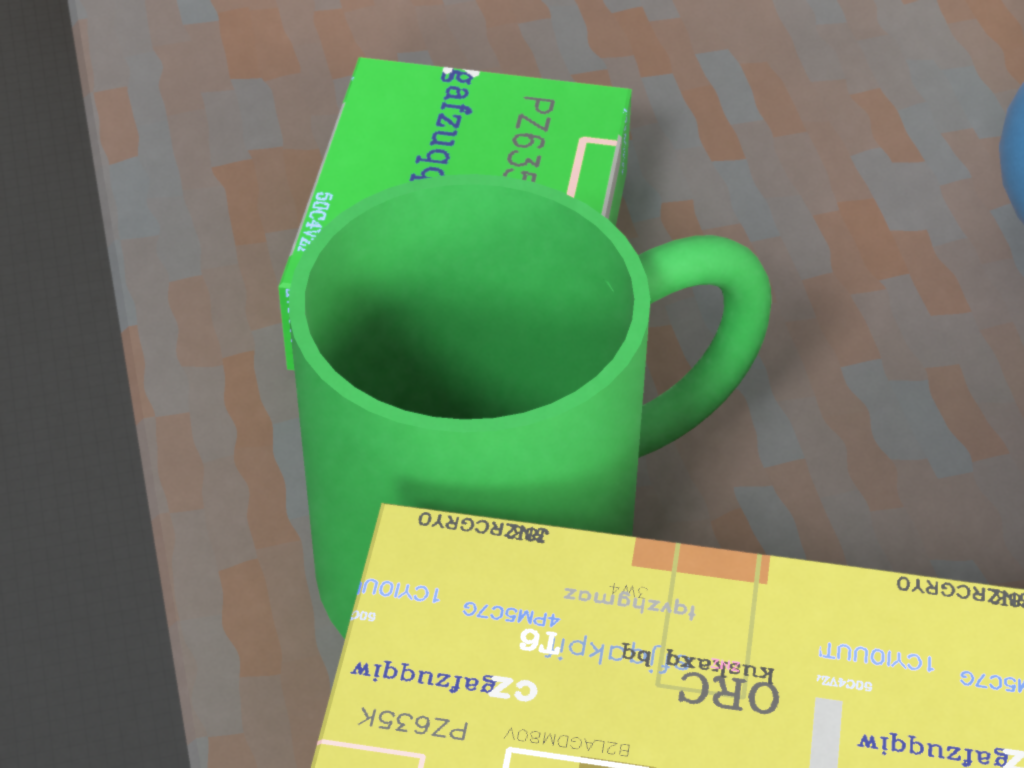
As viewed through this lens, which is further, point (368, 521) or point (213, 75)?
point (213, 75)

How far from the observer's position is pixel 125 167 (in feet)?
1.784

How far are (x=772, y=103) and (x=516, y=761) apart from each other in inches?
10.49

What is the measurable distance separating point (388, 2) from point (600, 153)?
0.370ft

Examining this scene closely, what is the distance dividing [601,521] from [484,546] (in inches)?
1.93

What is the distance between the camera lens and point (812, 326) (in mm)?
508

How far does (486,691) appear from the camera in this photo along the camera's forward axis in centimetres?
35.1

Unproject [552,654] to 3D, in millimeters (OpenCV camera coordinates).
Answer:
(7, 45, 356)

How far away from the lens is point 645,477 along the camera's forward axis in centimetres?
47.6

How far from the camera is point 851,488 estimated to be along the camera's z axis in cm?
47.4

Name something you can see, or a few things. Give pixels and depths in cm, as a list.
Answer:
- mug [493, 343]: 45.5 cm

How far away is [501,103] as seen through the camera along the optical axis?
518mm

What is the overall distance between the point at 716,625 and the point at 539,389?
11.1cm

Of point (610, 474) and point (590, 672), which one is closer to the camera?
point (590, 672)

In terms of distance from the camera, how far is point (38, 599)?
1.556m

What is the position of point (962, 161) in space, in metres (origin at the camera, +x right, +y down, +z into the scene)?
(0.115, -0.057, 0.547)

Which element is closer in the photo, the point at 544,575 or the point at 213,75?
the point at 544,575

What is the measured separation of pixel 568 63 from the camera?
22.55 inches
